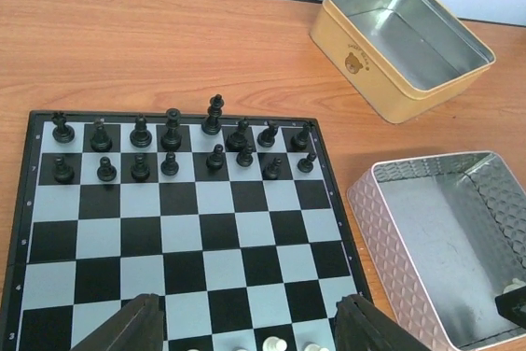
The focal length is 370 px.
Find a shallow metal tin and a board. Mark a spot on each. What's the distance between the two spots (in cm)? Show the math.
Shallow metal tin: pixel (451, 228), depth ≈ 38.7 cm
Board: pixel (249, 259), depth ≈ 30.1 cm
Offset across the image ≈ 21.8 cm
Depth offset = 38.7 - 30.1 = 8.6 cm
Distance = sqrt(offset across the image^2 + depth offset^2) = sqrt(21.8^2 + 8.6^2) = 23.4 cm
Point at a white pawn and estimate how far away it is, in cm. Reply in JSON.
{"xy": [273, 346], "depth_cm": 26.0}
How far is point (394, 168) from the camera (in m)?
0.369
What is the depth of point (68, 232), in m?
0.276
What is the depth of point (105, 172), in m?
0.301
